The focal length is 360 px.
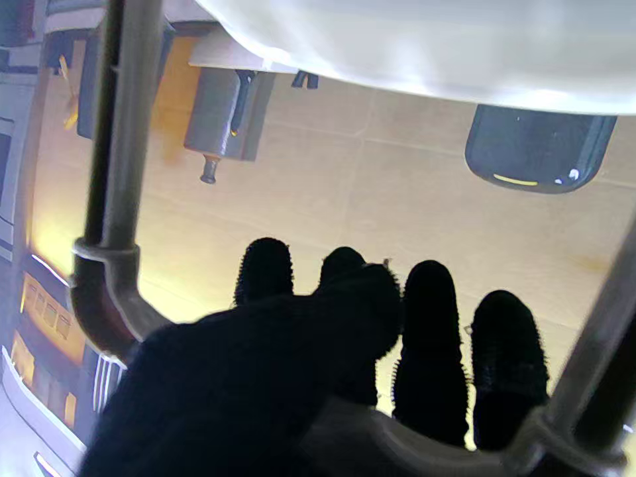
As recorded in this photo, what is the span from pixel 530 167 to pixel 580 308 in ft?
0.334

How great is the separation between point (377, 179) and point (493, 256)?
11.0 centimetres

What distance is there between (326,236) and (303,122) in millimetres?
109

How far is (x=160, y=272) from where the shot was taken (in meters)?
0.421

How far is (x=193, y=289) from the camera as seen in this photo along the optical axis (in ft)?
1.297

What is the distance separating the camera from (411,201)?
0.940ft

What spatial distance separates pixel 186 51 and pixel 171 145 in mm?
105

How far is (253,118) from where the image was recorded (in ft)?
1.222

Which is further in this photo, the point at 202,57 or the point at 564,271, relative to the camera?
the point at 202,57

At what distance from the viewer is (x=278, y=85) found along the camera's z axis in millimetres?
359

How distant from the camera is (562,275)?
234mm

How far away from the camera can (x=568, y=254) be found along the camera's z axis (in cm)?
23.3

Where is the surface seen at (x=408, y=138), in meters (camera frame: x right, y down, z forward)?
(0.073, -0.080, 0.290)

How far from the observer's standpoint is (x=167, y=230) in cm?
42.2

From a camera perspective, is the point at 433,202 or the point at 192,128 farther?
the point at 192,128

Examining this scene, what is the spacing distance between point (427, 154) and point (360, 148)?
5.9 cm

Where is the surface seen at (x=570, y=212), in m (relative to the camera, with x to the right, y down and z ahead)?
(0.171, -0.017, 0.233)

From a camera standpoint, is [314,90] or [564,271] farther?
[314,90]

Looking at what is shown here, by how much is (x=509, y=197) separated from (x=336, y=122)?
158 millimetres

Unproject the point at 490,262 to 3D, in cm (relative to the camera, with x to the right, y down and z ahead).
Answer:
(12.6, 1.8, 25.5)

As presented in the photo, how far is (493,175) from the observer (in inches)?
10.08
